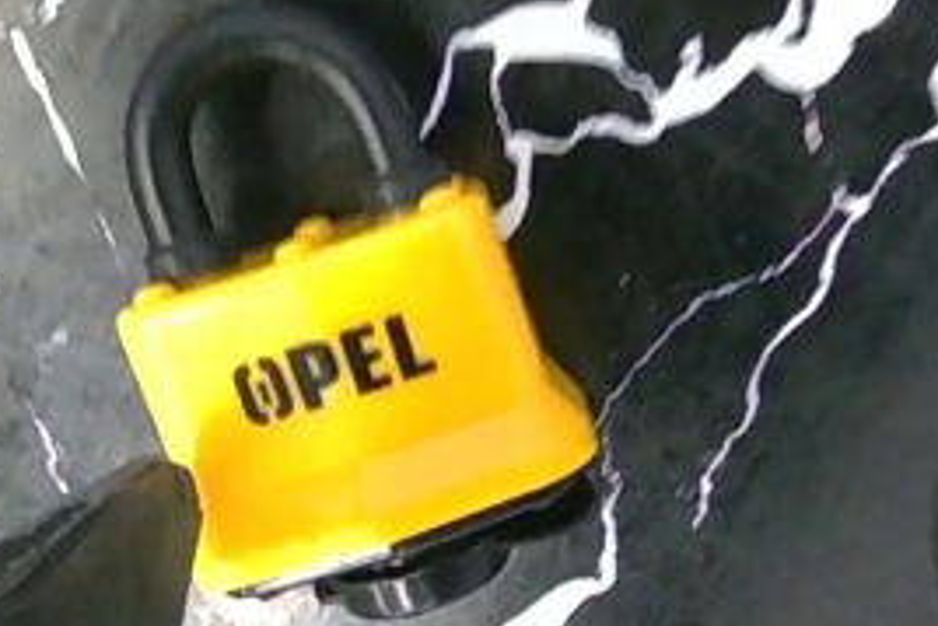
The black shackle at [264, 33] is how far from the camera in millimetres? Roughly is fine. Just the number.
161
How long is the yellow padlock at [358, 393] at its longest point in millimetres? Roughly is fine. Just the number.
74
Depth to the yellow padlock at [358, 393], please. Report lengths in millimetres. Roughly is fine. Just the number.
153
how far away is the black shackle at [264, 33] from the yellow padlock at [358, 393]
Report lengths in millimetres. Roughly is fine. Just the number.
44
